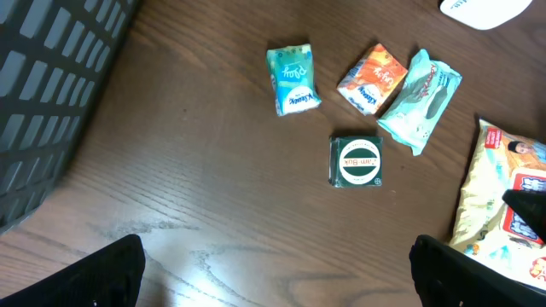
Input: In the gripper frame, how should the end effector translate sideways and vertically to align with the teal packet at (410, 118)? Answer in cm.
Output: right: 16.7 cm, then down: 3.9 cm
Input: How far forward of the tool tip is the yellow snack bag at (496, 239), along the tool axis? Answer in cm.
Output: 21.2 cm
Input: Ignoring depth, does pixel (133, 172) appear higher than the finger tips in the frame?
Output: yes
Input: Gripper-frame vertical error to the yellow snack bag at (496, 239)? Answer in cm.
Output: down: 19.5 cm
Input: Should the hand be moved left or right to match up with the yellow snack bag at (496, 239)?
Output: right
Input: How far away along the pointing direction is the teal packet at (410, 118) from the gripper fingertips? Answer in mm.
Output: 255 mm
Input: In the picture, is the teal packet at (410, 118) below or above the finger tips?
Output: above
